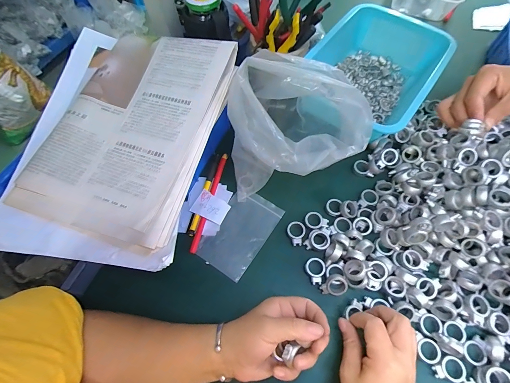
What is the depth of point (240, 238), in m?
0.397
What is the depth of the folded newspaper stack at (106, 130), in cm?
35.0
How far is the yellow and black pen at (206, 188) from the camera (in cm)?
42.2
